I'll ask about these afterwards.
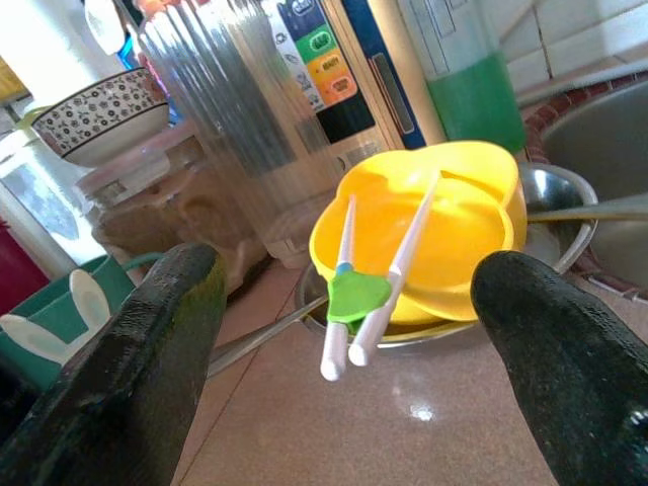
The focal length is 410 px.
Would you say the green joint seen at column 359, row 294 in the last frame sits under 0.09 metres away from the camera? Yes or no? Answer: No.
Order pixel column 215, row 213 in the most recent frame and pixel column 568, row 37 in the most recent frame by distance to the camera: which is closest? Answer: Pixel column 215, row 213 in the most recent frame.
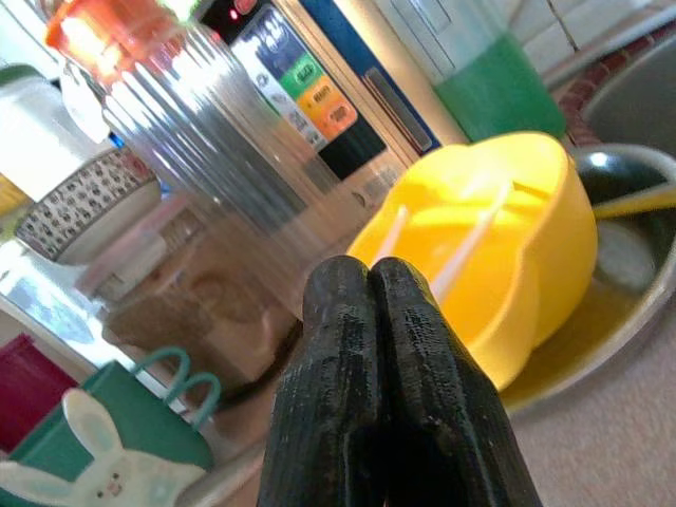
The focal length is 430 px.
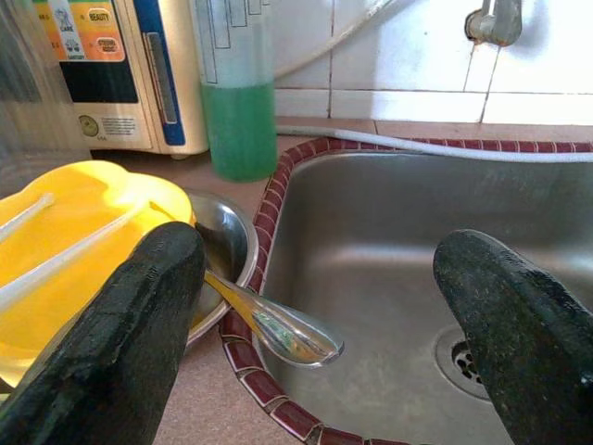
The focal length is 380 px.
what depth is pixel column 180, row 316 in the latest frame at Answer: 0.083 metres.
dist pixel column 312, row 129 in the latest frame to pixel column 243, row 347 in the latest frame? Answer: 0.288 metres.
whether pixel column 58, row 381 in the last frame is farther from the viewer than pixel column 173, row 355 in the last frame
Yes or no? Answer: No.
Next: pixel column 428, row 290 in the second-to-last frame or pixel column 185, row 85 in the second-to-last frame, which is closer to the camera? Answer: Pixel column 428, row 290 in the second-to-last frame.
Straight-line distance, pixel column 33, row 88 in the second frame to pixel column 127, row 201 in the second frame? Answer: 0.258 metres.
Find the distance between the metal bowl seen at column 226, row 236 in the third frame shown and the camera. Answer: 0.225 metres.
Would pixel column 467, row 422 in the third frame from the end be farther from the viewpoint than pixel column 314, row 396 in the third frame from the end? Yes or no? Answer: No.
